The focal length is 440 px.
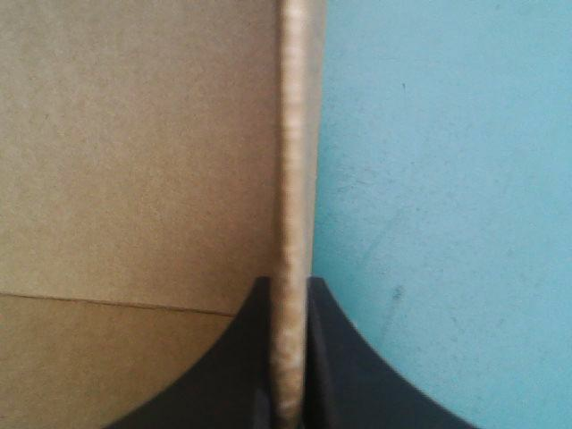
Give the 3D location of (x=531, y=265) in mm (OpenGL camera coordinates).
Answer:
(163, -48, -294)

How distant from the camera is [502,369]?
28.8 cm

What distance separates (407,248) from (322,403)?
0.804 ft

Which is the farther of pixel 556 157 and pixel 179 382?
pixel 556 157

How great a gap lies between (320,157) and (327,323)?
0.226 metres

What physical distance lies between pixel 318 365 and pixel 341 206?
0.232 m

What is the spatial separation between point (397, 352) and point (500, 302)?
0.248 feet

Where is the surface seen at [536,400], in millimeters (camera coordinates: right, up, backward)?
(161, -133, -285)

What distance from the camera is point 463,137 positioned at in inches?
12.10

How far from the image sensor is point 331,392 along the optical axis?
0.227ft

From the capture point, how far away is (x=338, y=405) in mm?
66

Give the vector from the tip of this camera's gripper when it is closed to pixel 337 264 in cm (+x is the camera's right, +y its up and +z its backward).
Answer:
(3.5, -1.7, -18.0)

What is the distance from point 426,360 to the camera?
0.956ft

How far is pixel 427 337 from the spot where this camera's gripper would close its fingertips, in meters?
0.204

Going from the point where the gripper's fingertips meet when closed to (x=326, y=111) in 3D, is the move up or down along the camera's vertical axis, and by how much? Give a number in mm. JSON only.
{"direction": "up", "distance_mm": 91}

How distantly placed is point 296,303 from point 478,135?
0.873 ft

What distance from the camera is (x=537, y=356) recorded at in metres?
0.288

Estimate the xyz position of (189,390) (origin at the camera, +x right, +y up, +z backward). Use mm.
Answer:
(-15, -31, -69)

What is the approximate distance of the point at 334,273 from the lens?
0.302 m

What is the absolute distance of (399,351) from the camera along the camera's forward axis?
29.3cm

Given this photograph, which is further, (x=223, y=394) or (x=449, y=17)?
(x=449, y=17)

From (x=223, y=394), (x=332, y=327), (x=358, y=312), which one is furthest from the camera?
(x=358, y=312)

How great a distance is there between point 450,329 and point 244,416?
0.265 meters

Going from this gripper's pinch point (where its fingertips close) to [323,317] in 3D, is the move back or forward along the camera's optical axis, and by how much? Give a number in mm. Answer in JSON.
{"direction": "back", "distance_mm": 27}

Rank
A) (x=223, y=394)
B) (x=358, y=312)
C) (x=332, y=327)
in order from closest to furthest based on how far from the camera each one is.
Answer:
1. (x=223, y=394)
2. (x=332, y=327)
3. (x=358, y=312)

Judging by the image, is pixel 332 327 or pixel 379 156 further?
pixel 379 156

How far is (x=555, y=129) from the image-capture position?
304 mm
